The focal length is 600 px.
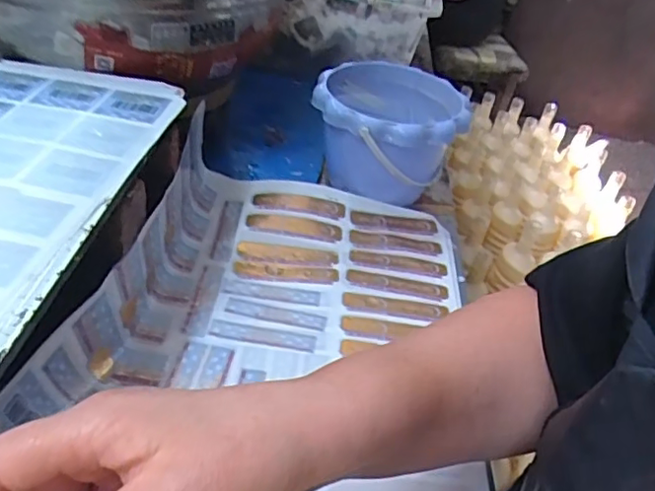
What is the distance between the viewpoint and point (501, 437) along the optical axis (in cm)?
31.7

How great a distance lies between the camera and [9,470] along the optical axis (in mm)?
204

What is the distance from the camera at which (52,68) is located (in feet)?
1.614

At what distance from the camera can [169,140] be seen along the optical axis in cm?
46.2

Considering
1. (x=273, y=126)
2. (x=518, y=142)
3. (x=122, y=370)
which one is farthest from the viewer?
(x=518, y=142)

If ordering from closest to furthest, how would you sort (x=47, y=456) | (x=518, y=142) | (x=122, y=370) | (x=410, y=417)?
(x=47, y=456), (x=410, y=417), (x=122, y=370), (x=518, y=142)

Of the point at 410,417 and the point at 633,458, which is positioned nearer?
the point at 633,458

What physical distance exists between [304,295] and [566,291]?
23.3 centimetres

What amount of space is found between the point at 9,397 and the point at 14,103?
0.745 feet

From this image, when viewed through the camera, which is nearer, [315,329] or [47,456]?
[47,456]

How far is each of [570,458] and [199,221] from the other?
1.297 ft

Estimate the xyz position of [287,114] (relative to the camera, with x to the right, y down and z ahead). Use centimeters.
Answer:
(-4.9, -16.1, 74.1)

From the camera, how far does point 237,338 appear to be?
18.29 inches

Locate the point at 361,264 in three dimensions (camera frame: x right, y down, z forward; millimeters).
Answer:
(32, 18, 560)

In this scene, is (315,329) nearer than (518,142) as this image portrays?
Yes

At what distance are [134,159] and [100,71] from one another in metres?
0.135

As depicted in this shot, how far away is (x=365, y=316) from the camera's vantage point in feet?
1.653

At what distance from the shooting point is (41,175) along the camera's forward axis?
0.376m

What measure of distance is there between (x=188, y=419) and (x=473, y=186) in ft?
4.348

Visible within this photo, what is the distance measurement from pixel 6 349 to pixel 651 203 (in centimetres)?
30.9

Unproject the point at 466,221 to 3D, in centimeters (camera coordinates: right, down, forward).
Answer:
(31.5, -5.5, 136.7)

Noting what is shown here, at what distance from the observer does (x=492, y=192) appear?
1.408 metres

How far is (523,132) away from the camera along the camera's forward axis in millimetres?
1680
